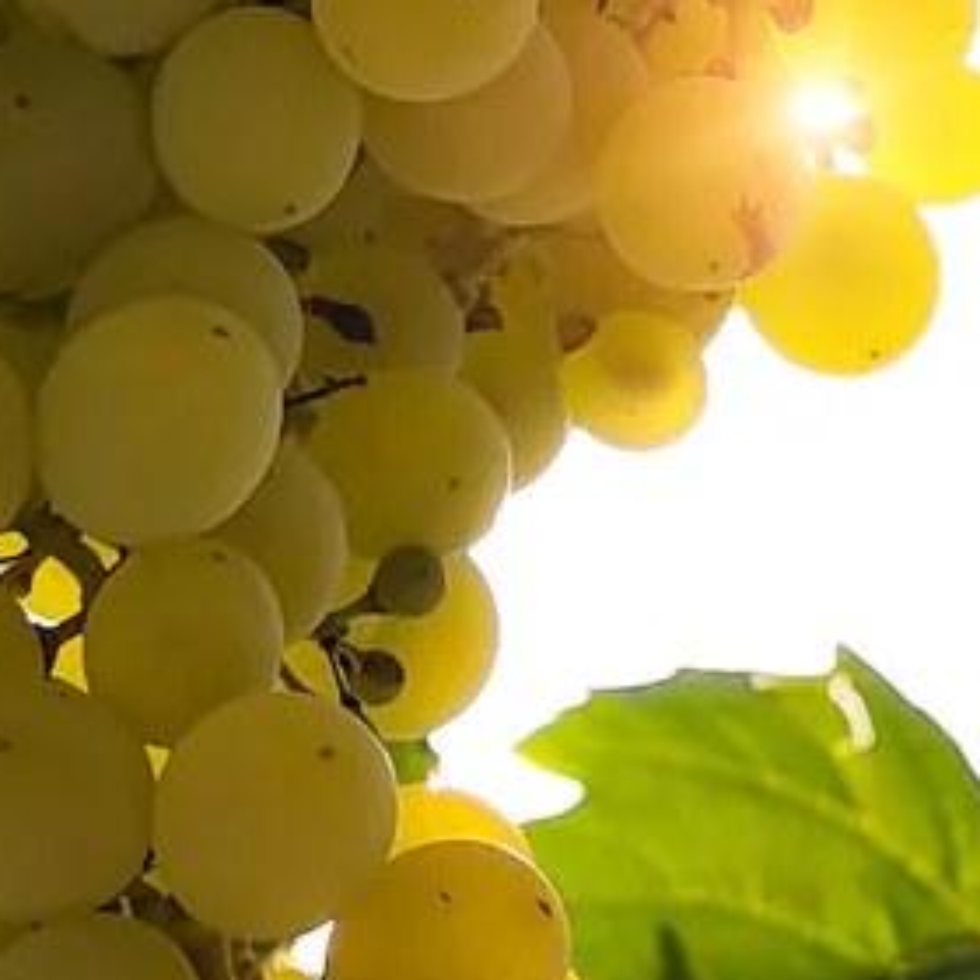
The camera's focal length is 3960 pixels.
- point x=684, y=236 depth value: 0.270 m
- est. distance the green grape at pixel x=40, y=162 to point x=120, y=645: 0.031 m
- the green grape at pixel x=40, y=162 depth value: 0.247 m
- depth to point x=155, y=222: 0.251 m
